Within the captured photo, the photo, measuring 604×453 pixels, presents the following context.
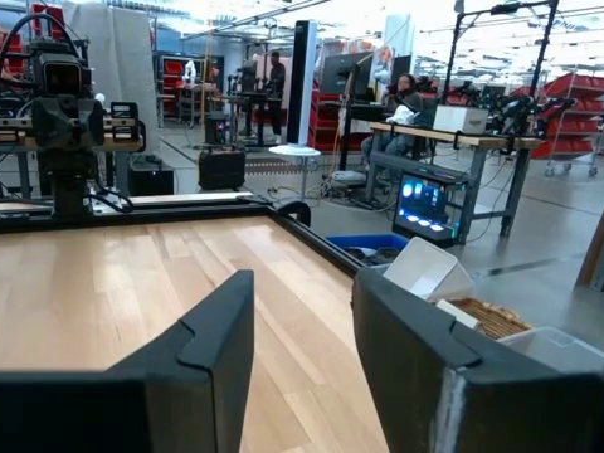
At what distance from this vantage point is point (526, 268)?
9.716ft

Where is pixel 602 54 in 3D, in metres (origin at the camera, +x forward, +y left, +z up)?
(4.922, -3.389, 1.952)

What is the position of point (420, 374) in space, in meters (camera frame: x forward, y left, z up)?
(0.070, -0.020, -0.025)

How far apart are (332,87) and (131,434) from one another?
4.799 metres

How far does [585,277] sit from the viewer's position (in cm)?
280.3

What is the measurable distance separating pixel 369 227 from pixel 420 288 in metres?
1.597

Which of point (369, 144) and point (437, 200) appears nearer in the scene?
point (437, 200)

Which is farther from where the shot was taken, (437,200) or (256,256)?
(437,200)

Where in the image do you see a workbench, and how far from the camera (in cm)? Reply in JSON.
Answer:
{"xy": [453, 131], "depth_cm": 334.6}

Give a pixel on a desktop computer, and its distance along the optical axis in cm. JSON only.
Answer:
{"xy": [424, 203], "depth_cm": 331.6}

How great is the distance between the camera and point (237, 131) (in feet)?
16.510

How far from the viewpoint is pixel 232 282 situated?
3.72 inches

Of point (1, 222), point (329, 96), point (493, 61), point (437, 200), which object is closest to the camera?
point (1, 222)

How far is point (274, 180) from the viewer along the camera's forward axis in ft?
15.004

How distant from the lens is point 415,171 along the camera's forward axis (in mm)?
3353

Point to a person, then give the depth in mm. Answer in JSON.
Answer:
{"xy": [405, 91], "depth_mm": 4013}

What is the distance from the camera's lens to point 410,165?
139.78 inches

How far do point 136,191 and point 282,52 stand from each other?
3.438 metres

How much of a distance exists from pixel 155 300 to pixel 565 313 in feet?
8.250

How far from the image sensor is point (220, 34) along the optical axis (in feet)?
16.551
